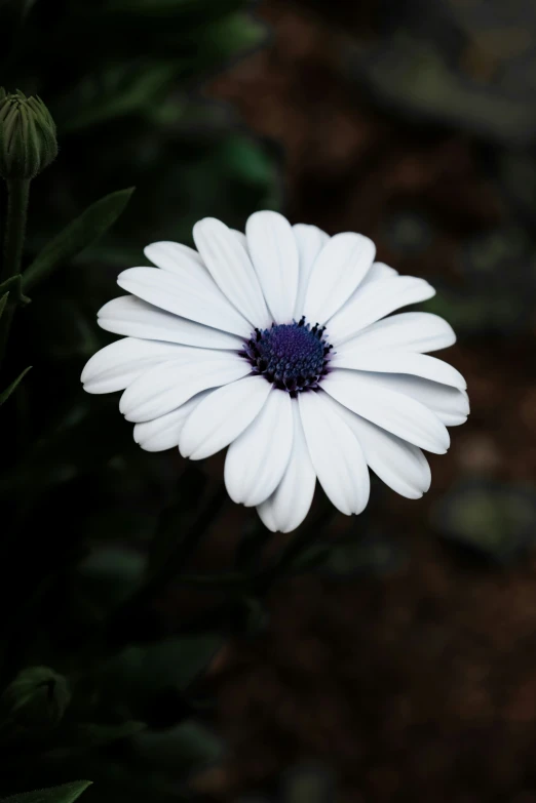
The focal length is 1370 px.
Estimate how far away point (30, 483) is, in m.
0.248
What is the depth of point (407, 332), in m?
0.222
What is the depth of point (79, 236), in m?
0.229
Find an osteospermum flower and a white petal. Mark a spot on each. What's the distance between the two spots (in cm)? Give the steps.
Osteospermum flower: at (282, 365), depth ≈ 21.4 cm
White petal: at (160, 325), depth ≈ 21.2 cm
Difference in the image plane ≈ 2.0 cm
Depth difference = 21.4 - 21.2 = 0.2 cm
Straight-line distance = √(difference in the image plane² + depth difference²) = √(2.0² + 0.2²) = 2.0 cm
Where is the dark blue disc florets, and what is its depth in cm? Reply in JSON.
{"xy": [290, 355], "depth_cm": 21.4}
